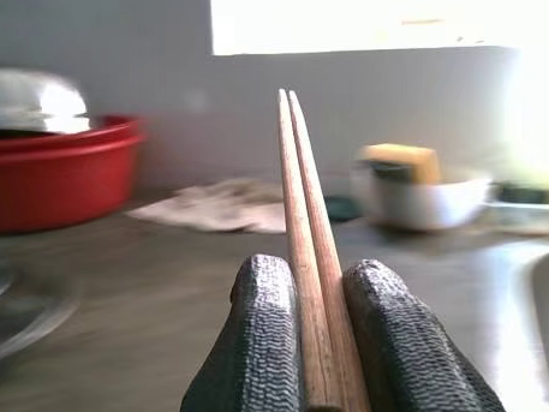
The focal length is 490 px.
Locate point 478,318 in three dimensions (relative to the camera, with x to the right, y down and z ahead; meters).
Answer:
(0.139, 0.077, 0.329)

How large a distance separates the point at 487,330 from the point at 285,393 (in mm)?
294

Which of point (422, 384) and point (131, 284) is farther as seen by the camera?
point (131, 284)

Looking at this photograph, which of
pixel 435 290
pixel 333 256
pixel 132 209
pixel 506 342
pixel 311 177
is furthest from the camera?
pixel 132 209

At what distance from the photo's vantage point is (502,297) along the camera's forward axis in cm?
36.2

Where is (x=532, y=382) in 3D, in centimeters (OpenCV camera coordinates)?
(13.8, 9.4, 25.5)

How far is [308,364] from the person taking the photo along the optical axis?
2.91 inches

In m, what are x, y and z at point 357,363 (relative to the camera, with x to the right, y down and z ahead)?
(0.013, 0.025, 0.076)

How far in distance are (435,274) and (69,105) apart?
1.477 ft

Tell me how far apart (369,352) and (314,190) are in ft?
0.227

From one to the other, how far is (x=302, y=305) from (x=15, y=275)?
12.15 inches

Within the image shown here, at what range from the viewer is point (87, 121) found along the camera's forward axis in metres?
0.595

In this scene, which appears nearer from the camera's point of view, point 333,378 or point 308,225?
point 333,378

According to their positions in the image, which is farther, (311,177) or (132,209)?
(132,209)

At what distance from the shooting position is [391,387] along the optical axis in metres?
0.063

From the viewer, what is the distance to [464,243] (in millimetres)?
486

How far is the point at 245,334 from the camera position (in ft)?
0.225

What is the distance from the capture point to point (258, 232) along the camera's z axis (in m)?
0.531

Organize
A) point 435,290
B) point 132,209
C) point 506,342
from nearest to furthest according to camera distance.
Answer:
point 506,342, point 435,290, point 132,209

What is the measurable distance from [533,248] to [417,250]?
114 millimetres

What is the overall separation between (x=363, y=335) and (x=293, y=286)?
17 millimetres

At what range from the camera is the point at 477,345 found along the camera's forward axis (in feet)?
0.968

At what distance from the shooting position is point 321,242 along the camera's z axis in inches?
4.36
